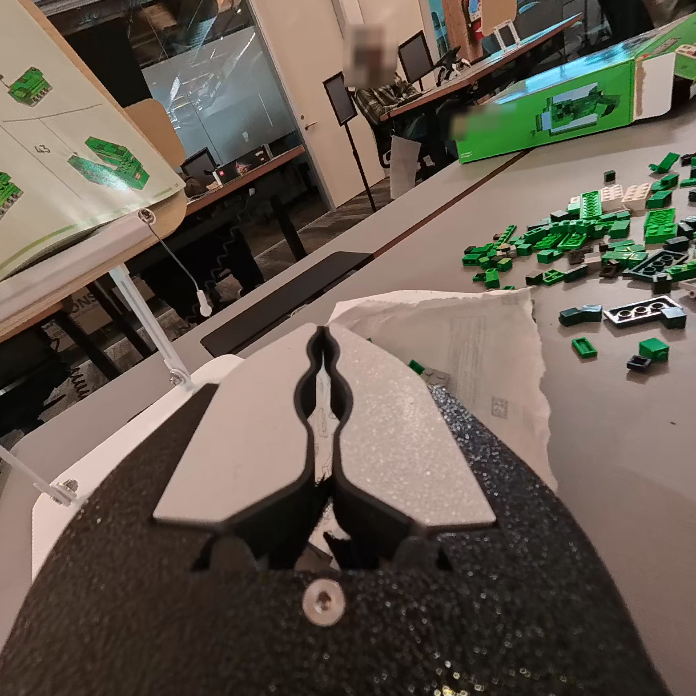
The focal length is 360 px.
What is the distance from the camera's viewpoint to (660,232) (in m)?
0.28

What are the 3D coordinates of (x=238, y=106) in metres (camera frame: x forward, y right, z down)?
(3.494, -1.085, -2.385)

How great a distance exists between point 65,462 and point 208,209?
137.8 centimetres

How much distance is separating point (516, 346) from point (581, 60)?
72.4 cm

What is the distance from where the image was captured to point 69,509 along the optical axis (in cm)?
27.5

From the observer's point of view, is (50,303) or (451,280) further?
(451,280)

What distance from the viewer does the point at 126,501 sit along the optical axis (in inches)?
2.47

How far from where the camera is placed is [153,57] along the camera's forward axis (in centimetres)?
300.9

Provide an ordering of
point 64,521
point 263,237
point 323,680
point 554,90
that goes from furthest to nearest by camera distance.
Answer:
point 263,237 > point 554,90 > point 64,521 > point 323,680

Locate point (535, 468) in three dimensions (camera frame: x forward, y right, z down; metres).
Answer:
(0.163, 0.082, 0.053)

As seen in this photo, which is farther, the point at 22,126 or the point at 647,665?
the point at 22,126

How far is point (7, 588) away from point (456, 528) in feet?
1.12

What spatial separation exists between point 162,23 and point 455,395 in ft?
14.11

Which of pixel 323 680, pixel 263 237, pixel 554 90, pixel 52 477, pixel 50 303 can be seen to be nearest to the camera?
pixel 323 680

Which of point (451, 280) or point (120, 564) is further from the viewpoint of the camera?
point (451, 280)

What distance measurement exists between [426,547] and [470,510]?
1.2 cm

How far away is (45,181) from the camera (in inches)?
8.92

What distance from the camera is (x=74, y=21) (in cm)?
268.8

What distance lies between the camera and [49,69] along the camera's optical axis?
0.26m

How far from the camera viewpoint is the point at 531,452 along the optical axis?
165 millimetres

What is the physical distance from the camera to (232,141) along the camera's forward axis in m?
3.54

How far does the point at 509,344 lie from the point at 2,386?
2.49 meters

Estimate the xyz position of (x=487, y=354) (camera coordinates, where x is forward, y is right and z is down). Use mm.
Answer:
(166, 62, 3)
